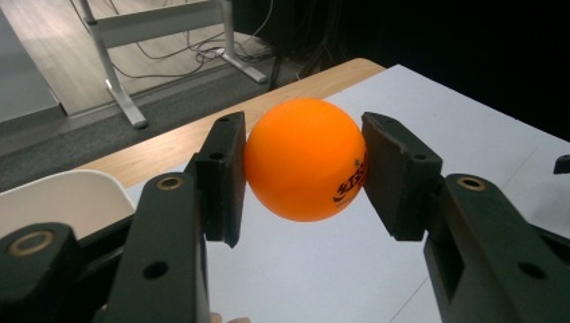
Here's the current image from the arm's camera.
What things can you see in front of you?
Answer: Orange ball, white container, white sheet, table, cables
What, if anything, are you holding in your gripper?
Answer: An orange ball
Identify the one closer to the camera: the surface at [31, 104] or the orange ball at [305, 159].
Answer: orange ball at [305, 159]
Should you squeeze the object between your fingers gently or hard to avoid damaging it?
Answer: Gently
